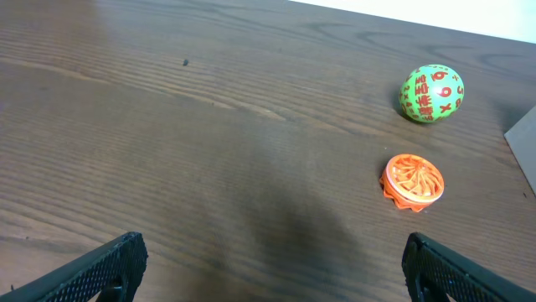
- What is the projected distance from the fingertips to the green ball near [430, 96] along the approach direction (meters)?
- 0.218 m
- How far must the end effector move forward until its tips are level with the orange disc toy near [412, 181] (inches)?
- 5.3 in
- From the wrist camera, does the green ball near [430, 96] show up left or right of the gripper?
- right
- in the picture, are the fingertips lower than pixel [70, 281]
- no
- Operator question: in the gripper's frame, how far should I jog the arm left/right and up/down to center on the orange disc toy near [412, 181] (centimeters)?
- right by 12.8 cm / down by 5.8 cm
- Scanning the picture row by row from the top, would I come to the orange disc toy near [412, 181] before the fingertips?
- yes
